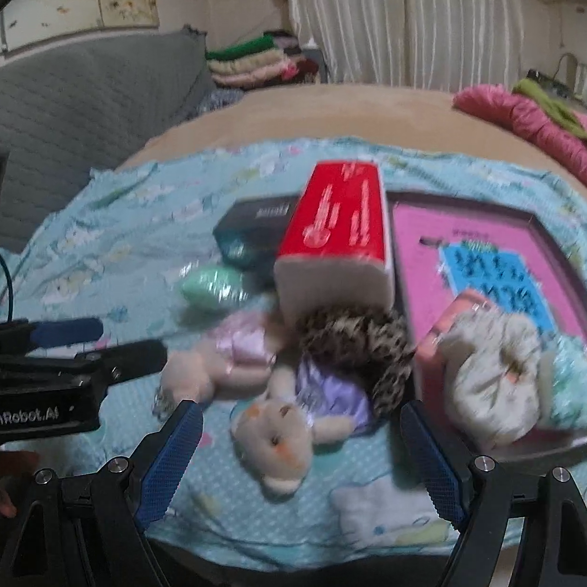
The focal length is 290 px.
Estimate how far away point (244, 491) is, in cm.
16.9
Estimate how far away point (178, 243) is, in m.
0.355
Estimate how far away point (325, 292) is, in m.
0.191
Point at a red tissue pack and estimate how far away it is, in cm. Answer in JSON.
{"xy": [338, 241], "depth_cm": 18.0}
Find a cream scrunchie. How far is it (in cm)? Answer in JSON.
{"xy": [493, 379], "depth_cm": 13.3}
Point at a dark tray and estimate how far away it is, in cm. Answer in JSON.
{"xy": [539, 230], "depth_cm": 28.3}
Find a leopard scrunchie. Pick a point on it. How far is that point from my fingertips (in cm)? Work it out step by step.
Where the fingertips would meet: pixel (306, 405), depth ≈ 12.9 cm
Leopard scrunchie: pixel (357, 345), depth ≈ 17.6 cm
Forward = object depth - fingertip depth = 17.6 - 12.9 = 4.7 cm
Right of the fingertips ≈ 3.1 cm
Down from the fingertips ≈ -2.4 cm
Straight-line distance = √(forward² + right² + down²) = √(4.7² + 3.1² + (-2.4)²) = 6.1 cm
